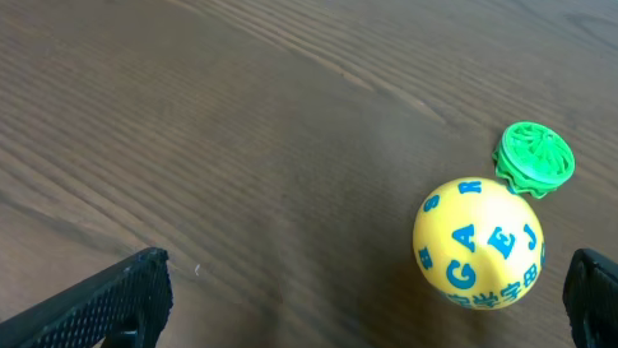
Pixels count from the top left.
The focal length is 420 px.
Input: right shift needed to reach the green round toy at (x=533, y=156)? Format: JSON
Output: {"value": true}
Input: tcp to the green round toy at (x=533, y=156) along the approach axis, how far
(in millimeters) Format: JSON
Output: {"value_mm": 171}
